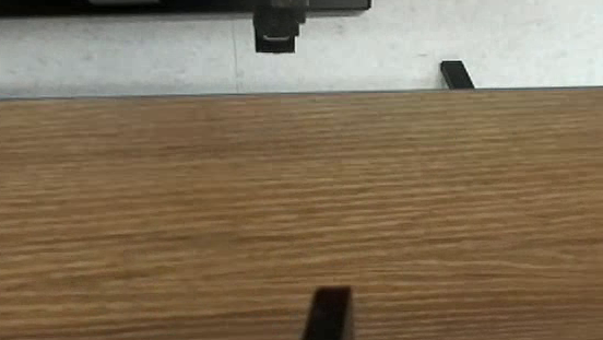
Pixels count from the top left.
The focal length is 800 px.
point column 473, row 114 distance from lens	0.41 m
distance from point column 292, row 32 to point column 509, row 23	0.82 m
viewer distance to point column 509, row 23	1.15 m
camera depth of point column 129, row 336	0.41 m
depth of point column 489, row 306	0.42 m
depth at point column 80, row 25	1.11 m
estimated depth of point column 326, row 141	0.41 m
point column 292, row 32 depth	0.40 m
